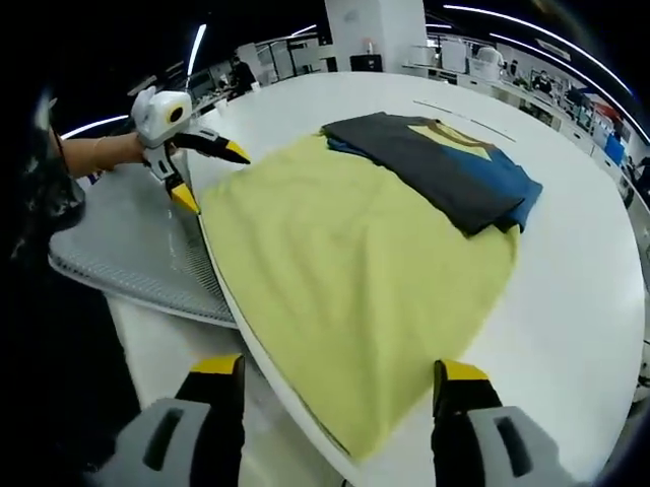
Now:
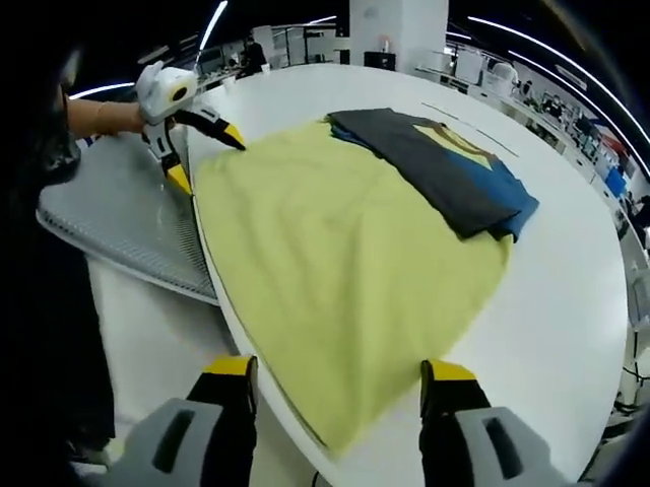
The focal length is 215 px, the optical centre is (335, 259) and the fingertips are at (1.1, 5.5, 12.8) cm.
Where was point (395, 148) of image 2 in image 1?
[392, 152]
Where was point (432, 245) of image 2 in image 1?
[438, 247]
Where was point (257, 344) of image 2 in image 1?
[276, 362]
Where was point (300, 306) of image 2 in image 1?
[313, 322]
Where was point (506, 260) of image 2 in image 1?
[514, 252]
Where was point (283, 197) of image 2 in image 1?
[289, 218]
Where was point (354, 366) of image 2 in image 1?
[369, 374]
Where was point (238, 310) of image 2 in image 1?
[255, 331]
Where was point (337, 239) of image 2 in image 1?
[344, 254]
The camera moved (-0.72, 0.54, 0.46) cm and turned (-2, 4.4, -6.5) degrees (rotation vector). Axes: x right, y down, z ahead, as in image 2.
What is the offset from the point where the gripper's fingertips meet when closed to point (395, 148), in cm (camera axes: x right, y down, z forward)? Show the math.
Match in image 1: (392, 152)
Lens distortion: too large to triangulate
Depth ≈ 24.6 cm
Right of the camera ≈ 7.9 cm
Down from the camera ≈ -14.5 cm
Offset = (right, down, depth) - fingertips = (7.9, -14.5, 24.6) - (1.1, 5.5, 12.8) = (6.8, -20.0, 11.8) cm
Between the fingers? no
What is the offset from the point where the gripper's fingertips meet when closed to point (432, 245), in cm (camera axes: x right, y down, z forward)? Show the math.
Match in image 1: (438, 247)
Lens distortion: too large to triangulate
Depth ≈ 16.9 cm
Right of the camera ≈ 8.2 cm
Down from the camera ≈ -1.2 cm
Offset = (right, down, depth) - fingertips = (8.2, -1.2, 16.9) - (1.1, 5.5, 12.8) = (7.1, -6.7, 4.1) cm
Between the fingers? no
